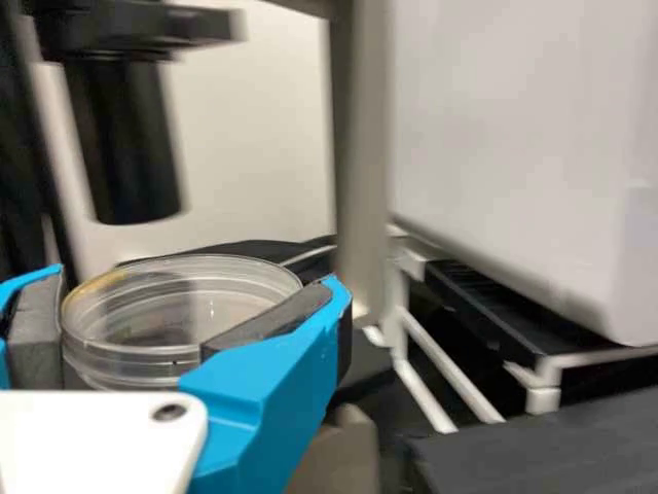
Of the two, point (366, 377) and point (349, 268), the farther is point (349, 268).
